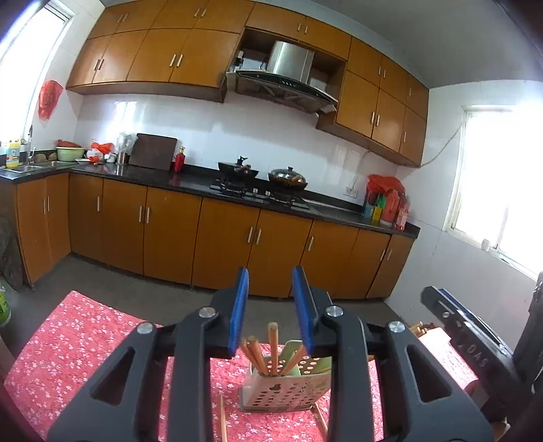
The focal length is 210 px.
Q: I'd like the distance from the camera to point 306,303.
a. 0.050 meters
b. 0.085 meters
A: b. 0.085 meters
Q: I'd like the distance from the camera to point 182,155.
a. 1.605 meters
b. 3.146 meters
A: a. 1.605 meters
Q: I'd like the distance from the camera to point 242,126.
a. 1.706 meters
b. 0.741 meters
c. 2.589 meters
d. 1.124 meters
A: a. 1.706 meters
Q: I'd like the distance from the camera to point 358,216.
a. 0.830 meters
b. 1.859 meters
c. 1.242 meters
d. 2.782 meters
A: b. 1.859 meters
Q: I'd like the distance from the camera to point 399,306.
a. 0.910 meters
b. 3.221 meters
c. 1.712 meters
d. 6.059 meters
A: c. 1.712 meters
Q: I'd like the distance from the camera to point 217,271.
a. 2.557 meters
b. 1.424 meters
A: b. 1.424 meters
